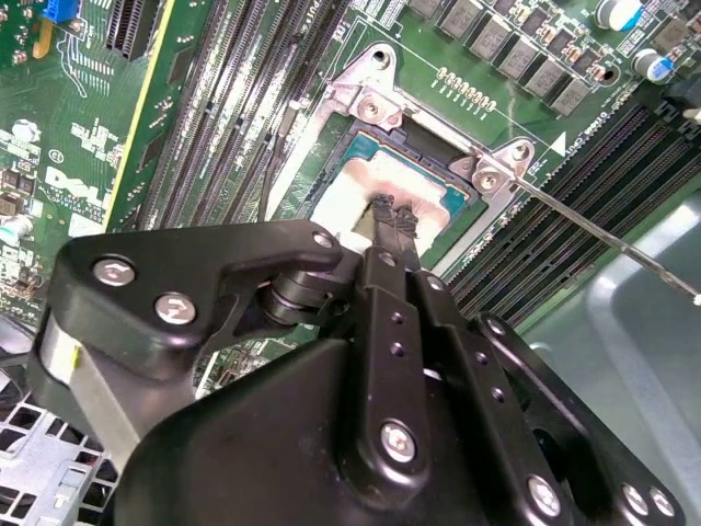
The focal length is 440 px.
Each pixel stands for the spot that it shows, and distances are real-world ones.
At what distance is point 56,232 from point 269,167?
0.10 metres

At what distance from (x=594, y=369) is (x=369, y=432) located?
13.4 cm

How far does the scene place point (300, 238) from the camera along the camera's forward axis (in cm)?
10.8

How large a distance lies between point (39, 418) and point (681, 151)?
32.4 cm

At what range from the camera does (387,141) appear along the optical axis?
14.2cm

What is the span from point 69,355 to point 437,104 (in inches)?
4.70

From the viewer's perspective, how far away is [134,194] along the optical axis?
0.14 metres

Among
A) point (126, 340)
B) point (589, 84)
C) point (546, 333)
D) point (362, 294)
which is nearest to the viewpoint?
point (126, 340)

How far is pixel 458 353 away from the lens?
93 mm

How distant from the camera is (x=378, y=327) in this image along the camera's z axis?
8.5 centimetres

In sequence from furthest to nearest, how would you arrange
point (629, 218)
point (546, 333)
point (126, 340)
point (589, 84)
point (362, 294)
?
point (546, 333)
point (629, 218)
point (589, 84)
point (362, 294)
point (126, 340)

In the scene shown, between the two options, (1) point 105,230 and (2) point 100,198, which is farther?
(2) point 100,198

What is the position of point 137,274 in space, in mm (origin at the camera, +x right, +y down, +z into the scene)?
(-35, 2, 73)

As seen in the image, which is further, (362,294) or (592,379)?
(592,379)

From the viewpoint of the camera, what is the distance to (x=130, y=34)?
0.12 metres

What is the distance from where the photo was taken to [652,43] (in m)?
0.12

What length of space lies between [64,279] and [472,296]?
152mm

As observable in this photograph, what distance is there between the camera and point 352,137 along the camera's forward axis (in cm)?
14.2

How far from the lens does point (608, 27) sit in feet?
0.39

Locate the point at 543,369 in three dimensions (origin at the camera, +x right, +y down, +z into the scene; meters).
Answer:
(0.049, 0.027, 0.108)

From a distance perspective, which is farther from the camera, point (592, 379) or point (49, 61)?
point (592, 379)

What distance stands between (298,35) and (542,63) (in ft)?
0.23

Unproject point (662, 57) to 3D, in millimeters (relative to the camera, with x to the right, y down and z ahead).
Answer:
(89, -57, 121)
